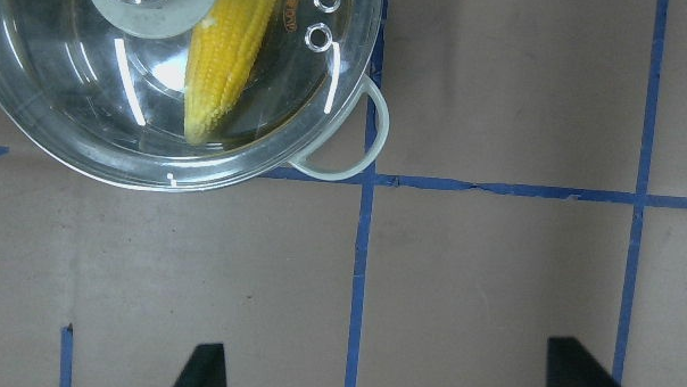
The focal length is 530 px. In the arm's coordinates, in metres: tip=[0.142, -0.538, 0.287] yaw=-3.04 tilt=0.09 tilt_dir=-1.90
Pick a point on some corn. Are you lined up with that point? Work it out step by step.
Corn: at (240, 6)
Going straight down, the gripper lands at: (347, 224)
Gap right in the picture ≈ -0.070 m
Gap up in the picture ≈ 0.156 m
Picture right, in the arm's axes = (cos(yaw), sin(yaw)) = (cos(-3.04), sin(-3.04)) = (-0.995, -0.101)
Picture up, in the arm's axes = (-sin(yaw), cos(yaw)) = (0.101, -0.995)
Move = gap right × picture right + gap up × picture up = -0.070 × (-0.995, -0.101) + 0.156 × (0.101, -0.995) = (0.085, -0.148) m
Goal = tip + move = (0.142, -0.538) + (0.085, -0.148) = (0.227, -0.686) m
Length of the move = √(0.085² + (-0.148)²) = 0.171 m
Lined up (within 0.02 m)? 0.171 ≥ 0.02, so no
